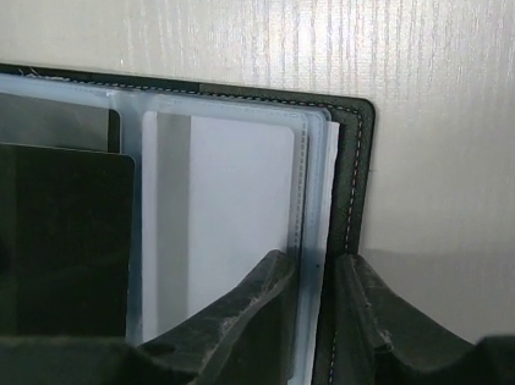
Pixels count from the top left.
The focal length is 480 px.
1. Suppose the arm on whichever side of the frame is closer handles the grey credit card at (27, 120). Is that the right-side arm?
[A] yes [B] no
B
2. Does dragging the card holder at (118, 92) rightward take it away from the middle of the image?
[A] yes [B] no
B
